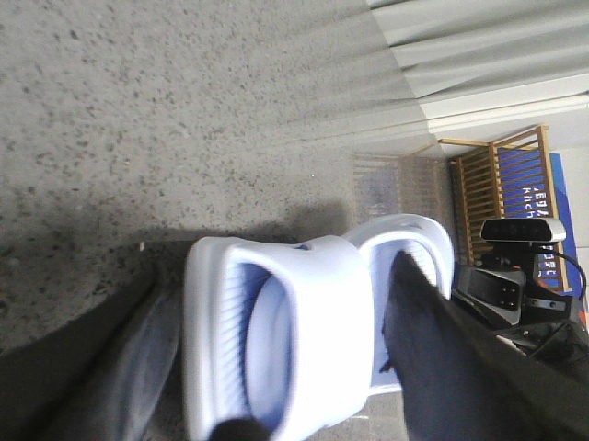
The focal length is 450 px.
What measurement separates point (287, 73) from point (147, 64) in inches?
6.13

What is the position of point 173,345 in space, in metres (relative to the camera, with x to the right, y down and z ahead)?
(-0.028, 0.034, 0.105)

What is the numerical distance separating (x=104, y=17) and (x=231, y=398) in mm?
152

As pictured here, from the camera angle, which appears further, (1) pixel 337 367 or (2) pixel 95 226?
(1) pixel 337 367

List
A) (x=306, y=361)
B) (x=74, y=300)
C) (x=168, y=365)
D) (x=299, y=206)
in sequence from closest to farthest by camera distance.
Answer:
(x=168, y=365), (x=74, y=300), (x=306, y=361), (x=299, y=206)

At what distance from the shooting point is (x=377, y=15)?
2.125 feet

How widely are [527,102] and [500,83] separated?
154 millimetres

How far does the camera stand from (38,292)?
13.7cm

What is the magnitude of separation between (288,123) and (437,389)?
257mm

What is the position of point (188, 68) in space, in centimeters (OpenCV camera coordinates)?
(-5.2, -6.4, 21.9)

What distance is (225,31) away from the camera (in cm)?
25.5

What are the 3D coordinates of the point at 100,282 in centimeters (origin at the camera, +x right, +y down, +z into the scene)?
(-6.8, 2.9, 15.9)

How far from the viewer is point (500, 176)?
47.58 inches

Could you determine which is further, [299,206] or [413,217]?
[299,206]

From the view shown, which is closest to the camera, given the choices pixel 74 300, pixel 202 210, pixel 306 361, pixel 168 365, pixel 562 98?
pixel 168 365

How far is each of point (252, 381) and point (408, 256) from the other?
0.331ft

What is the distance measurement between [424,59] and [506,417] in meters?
0.798

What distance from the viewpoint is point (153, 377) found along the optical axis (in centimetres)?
9.3

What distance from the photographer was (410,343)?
3.95 inches

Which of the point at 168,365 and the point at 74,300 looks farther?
the point at 74,300

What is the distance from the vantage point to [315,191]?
1.190ft

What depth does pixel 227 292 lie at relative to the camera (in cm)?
17.2

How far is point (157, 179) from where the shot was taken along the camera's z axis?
0.626ft
